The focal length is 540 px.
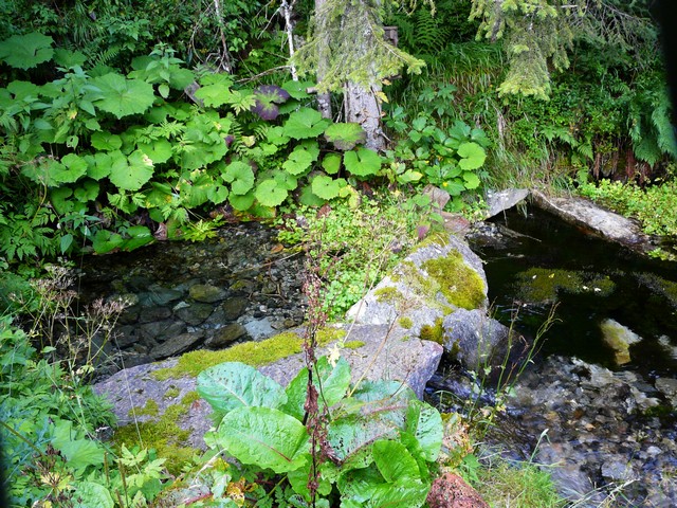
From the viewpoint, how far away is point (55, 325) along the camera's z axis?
4.74m

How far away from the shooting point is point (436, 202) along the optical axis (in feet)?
21.7

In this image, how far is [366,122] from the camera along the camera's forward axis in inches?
268

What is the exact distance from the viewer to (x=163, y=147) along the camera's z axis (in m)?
6.16

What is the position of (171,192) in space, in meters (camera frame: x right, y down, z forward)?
(-1.96, -0.73, 6.32)

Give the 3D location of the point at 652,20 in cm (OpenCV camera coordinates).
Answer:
(403, -300, 689)

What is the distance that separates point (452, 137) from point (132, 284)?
4.31 m

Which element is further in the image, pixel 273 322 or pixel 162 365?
pixel 273 322

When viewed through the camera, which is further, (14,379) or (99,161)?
(99,161)

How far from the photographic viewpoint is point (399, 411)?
2.44 m

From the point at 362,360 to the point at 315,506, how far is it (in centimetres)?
151

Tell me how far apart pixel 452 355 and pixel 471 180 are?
10.0 feet

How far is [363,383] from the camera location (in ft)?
8.66

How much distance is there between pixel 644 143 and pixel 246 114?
5.33 metres

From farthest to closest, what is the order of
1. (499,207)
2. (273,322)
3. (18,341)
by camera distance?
(499,207), (273,322), (18,341)

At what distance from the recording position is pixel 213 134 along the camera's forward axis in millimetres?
6379

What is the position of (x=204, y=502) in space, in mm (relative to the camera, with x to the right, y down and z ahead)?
(-483, 896, 1938)

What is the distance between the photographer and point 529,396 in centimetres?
406

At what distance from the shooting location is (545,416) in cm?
387

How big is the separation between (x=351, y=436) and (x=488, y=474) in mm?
1148

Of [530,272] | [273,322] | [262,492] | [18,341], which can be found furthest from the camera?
[530,272]

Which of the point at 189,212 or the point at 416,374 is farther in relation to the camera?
the point at 189,212

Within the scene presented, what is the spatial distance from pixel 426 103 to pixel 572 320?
12.1ft
